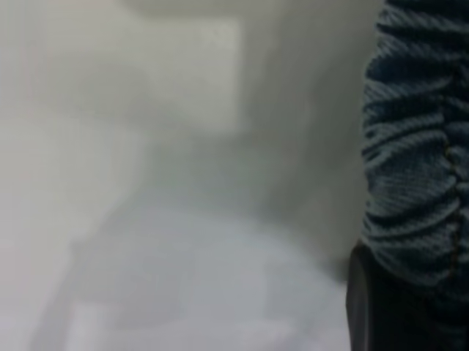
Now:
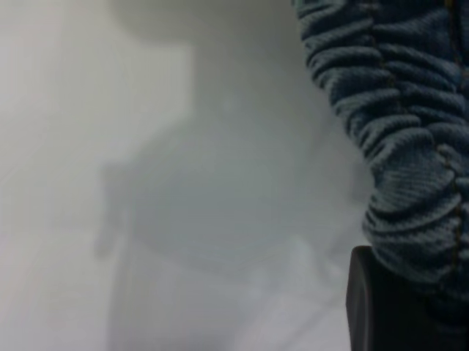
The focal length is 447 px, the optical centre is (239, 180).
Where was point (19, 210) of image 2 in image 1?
out of view
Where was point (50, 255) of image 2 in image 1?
out of view
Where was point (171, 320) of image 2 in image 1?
out of view
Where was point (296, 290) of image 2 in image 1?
out of view
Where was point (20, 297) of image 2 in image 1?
out of view
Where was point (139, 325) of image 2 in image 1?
out of view
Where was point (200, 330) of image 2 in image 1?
out of view
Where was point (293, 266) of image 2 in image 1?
out of view
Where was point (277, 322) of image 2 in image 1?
out of view
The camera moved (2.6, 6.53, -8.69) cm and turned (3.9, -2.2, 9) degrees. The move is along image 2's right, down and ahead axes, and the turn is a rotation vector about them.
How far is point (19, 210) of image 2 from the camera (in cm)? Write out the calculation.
Same point in image 1: out of view, so can't triangulate
Depth by eye ~ 23.2 cm
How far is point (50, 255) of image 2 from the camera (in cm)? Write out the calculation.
Same point in image 1: out of view, so can't triangulate
Depth by eye ~ 24.3 cm
